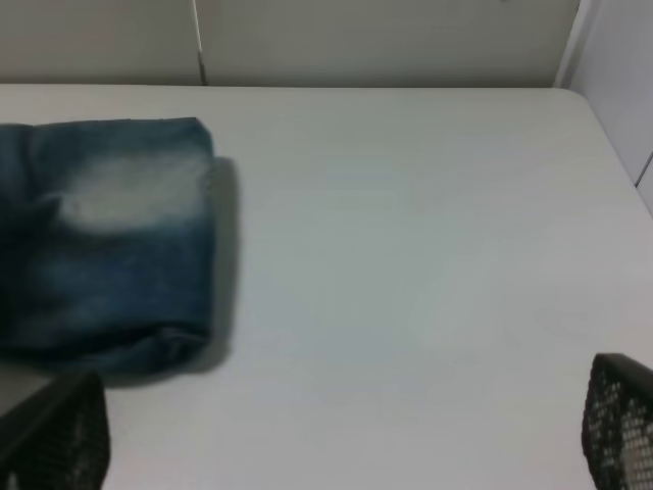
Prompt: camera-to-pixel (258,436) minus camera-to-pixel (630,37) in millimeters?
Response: -204

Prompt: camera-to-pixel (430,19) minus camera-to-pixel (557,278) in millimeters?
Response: 163

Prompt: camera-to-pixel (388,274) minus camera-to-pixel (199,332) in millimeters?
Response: 76

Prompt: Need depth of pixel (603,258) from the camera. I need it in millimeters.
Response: 518

